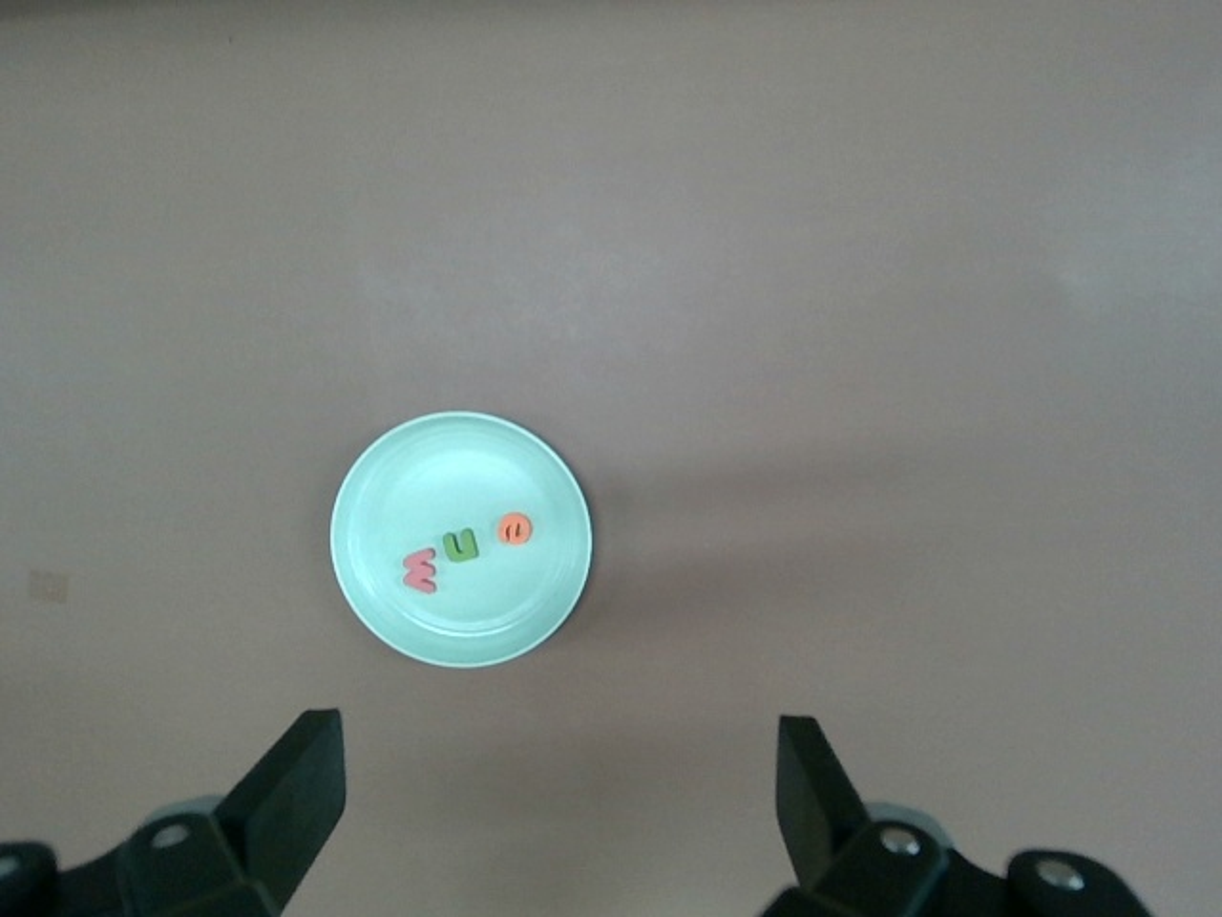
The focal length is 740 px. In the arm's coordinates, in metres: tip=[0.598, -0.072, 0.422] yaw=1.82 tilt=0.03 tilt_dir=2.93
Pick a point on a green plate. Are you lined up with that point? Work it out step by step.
Green plate: pixel (401, 495)
Going straight down, the gripper lands at: (590, 490)
Offset right in the picture ≈ -0.148 m
Offset up in the picture ≈ -0.001 m
Picture right, in the arm's axes = (cos(yaw), sin(yaw)) = (cos(1.82), sin(1.82)) = (-0.247, 0.969)
Picture up, in the arm's axes = (-sin(yaw), cos(yaw)) = (-0.969, -0.247)
Move = offset right · picture right + offset up · picture up = -0.148 · (-0.247, 0.969) + (-0.001) · (-0.969, -0.247) = (0.038, -0.143) m
Target = tip + move = (0.598, -0.072) + (0.038, -0.143) = (0.636, -0.215) m
Distance to move = √(0.038² + (-0.143)²) = 0.148 m
Lined up (within 0.02 m)? 0.148 ≥ 0.02, so no
